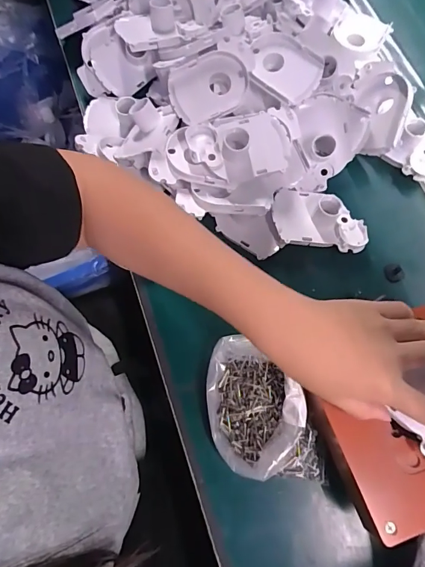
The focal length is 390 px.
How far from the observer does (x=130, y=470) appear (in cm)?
35.4

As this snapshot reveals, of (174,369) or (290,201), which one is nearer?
(174,369)

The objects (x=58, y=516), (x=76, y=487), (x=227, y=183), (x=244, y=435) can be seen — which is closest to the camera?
(x=58, y=516)

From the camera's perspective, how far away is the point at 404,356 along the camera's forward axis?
0.265 metres

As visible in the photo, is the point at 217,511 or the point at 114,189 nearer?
the point at 114,189

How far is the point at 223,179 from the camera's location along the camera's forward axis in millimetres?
400

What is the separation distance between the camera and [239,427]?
36.3 cm

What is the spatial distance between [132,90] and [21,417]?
15.76 inches

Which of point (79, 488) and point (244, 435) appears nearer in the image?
point (79, 488)

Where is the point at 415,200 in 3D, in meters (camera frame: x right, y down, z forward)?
(0.237, -0.098, 0.454)

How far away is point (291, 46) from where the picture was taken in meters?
0.430

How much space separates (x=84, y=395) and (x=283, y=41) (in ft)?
1.388

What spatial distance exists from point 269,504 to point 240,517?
0.029 meters

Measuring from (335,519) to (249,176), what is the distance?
1.119 ft

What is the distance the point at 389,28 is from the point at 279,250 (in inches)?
12.94

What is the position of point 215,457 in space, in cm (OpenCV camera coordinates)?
(0.3, 16.2, 36.0)

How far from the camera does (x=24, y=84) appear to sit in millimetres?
732

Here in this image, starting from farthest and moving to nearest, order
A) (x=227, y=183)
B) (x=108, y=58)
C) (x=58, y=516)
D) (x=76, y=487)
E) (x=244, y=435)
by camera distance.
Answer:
1. (x=108, y=58)
2. (x=227, y=183)
3. (x=244, y=435)
4. (x=76, y=487)
5. (x=58, y=516)

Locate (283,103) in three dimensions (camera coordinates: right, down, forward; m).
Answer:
(0.078, -0.196, 0.422)

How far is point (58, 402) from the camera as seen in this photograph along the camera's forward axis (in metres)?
0.297

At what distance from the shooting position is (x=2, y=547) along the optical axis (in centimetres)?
22.7

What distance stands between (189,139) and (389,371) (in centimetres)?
28.7

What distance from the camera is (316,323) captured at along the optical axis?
266 millimetres
